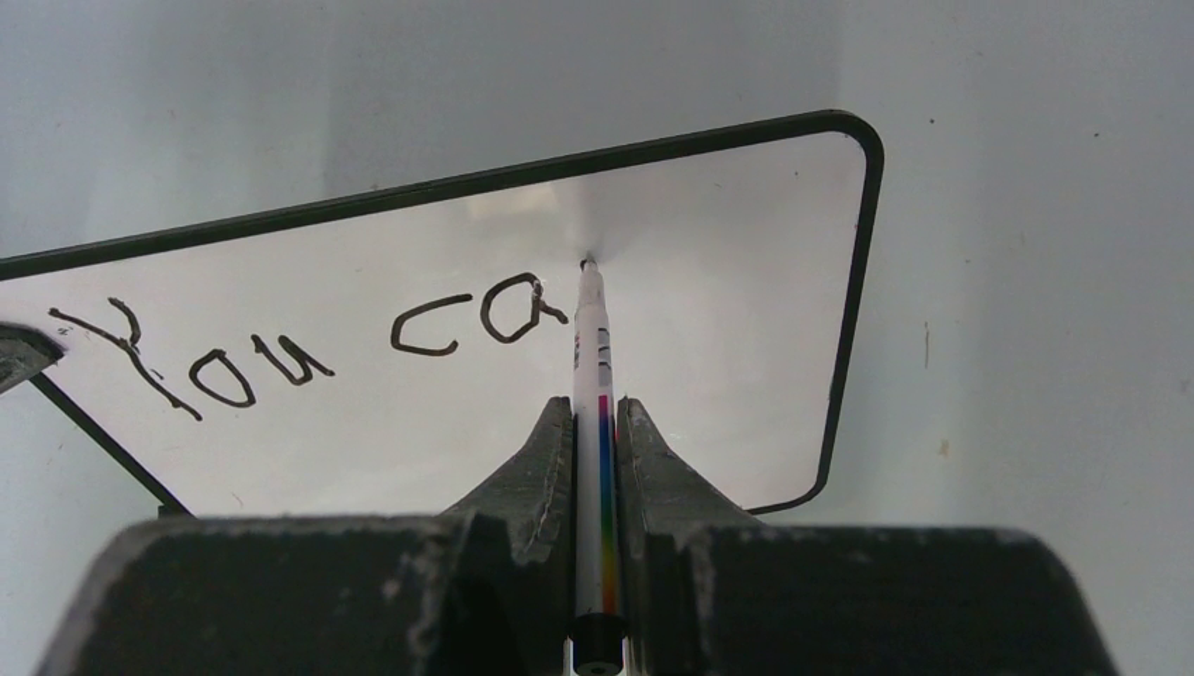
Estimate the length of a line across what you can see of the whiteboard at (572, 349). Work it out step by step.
True size ≈ 29.2 cm
Edges: (94, 435), (858, 299)
Size in the image = √((858 - 94)² + (435 - 299)²) = 776 px
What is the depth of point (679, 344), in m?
0.227
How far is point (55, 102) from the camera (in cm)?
38.3
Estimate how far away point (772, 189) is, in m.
0.187
